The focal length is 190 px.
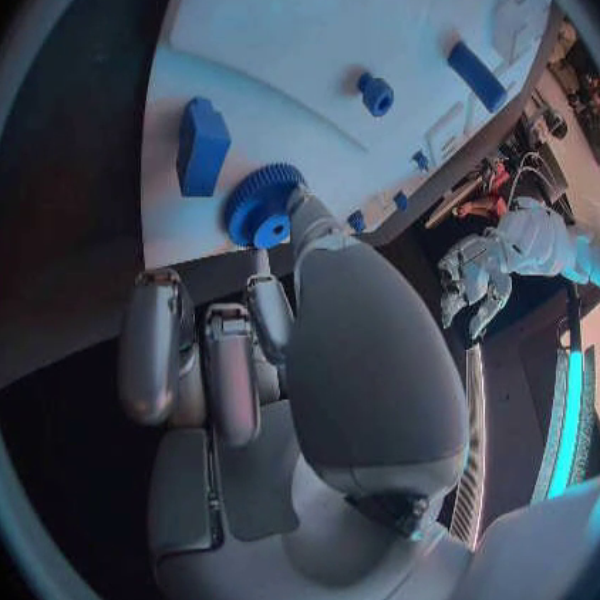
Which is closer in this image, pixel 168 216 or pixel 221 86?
pixel 221 86

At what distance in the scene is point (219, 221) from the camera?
119 millimetres

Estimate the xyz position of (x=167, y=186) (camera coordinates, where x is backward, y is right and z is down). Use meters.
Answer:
(-0.075, -0.066, -0.043)

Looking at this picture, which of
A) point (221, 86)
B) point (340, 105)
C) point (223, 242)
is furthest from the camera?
point (223, 242)

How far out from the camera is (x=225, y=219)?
0.395 feet

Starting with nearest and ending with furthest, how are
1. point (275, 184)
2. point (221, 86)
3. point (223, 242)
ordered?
point (221, 86)
point (275, 184)
point (223, 242)

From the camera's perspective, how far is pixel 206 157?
4.9 cm

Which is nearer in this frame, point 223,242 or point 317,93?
point 317,93

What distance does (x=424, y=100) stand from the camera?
9.2 cm

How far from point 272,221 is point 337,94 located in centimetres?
6.8

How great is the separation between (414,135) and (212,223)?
187 millimetres

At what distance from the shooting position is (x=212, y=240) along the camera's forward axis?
13.2 centimetres

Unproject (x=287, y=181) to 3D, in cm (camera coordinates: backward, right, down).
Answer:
(-10.3, -0.7, -5.5)

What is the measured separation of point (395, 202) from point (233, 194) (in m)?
0.260

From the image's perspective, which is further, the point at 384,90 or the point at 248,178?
the point at 248,178

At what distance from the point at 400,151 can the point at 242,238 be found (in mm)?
162

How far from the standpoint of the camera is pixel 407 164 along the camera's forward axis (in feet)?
0.603

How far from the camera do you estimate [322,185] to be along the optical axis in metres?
0.145

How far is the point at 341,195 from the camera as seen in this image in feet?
0.577

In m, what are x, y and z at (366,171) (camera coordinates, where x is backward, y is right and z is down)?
(-0.157, 0.061, -0.096)

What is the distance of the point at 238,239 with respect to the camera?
0.122 metres

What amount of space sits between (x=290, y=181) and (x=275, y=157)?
15 millimetres
